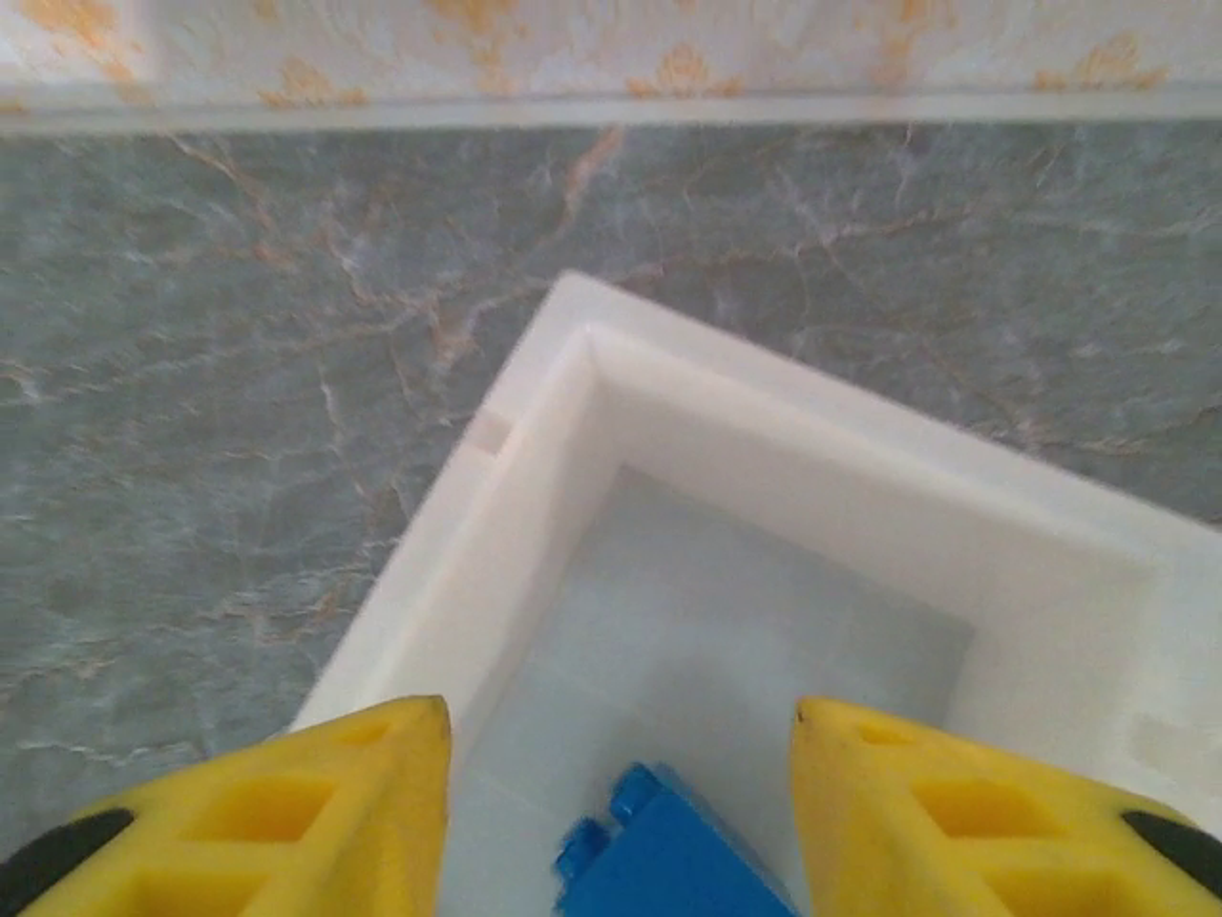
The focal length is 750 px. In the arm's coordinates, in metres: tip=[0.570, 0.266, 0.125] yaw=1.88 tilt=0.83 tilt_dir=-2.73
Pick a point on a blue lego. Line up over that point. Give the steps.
Blue lego: at (676, 858)
Going straight down, the gripper lands at: (666, 737)
Gap right in the image ≈ 0.003 m
Gap up in the image ≈ -0.022 m
Image right, in the arm's axes = (cos(yaw), sin(yaw)) = (cos(1.88), sin(1.88)) = (-0.304, 0.953)
Image up, in the arm's axes = (-sin(yaw), cos(yaw)) = (-0.953, -0.304)
Move = gap right × image right + gap up × image up = 0.003 × (-0.304, 0.953) + (-0.022) × (-0.953, -0.304) = (0.020, 0.010) m
Goal = tip + move = (0.570, 0.266) + (0.020, 0.010) = (0.590, 0.276) m
Length of the move = √(0.020² + 0.010²) = 0.022 m
Lined up before moving (within 0.02 m)? 0.022 ≥ 0.02, so no
